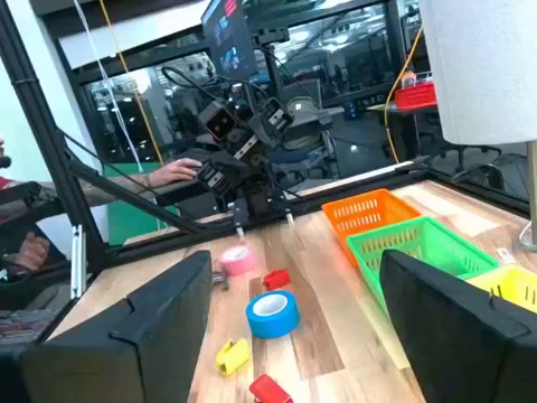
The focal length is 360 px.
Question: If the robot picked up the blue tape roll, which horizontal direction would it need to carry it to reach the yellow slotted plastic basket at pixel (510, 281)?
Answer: right

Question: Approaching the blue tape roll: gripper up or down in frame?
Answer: down

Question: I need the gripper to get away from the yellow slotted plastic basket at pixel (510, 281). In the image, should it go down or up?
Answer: up

